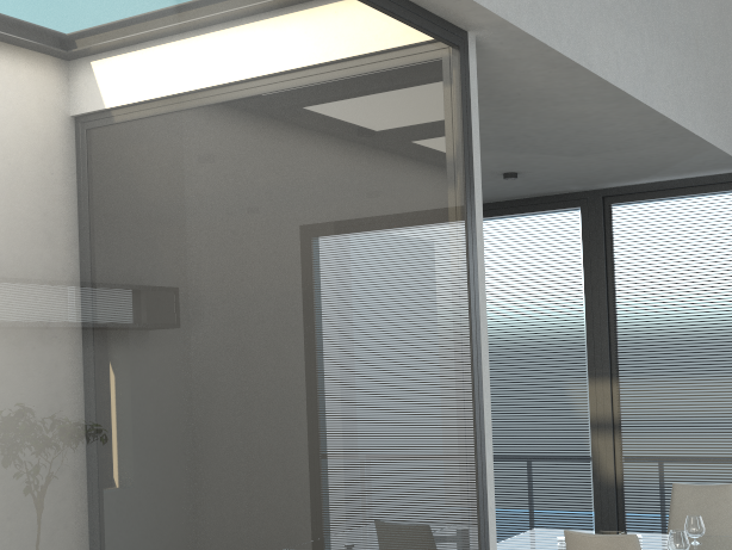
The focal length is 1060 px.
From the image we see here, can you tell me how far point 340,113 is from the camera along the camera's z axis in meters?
2.76

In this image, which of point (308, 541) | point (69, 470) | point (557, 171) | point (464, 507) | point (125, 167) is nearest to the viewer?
point (69, 470)

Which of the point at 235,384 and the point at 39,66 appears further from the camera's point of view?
the point at 235,384

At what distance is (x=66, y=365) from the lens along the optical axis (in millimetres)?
1945

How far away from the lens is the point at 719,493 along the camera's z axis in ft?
17.4

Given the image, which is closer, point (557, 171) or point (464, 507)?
point (464, 507)

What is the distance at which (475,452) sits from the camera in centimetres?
323

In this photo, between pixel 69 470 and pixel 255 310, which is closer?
pixel 69 470

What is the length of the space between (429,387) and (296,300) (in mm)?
662

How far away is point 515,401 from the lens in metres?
6.86

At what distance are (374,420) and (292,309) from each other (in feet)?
1.45

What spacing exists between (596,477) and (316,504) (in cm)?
435

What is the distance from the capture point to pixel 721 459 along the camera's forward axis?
6.10 m

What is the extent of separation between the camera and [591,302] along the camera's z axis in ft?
21.7

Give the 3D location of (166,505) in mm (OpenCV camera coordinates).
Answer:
(-398, 460, 2122)

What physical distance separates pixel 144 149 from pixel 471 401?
1468mm

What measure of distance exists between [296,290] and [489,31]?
1.31 metres

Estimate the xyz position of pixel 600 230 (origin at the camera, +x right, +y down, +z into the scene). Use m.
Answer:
(1.48, -0.28, 6.60)

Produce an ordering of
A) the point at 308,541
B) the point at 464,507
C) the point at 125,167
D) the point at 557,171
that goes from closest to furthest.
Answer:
1. the point at 125,167
2. the point at 308,541
3. the point at 464,507
4. the point at 557,171

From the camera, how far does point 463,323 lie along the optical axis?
3.23 m

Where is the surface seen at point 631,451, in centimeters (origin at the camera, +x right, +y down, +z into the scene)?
(165, 110, 643)

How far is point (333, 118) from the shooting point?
2726 millimetres

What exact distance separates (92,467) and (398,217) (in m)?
1.26
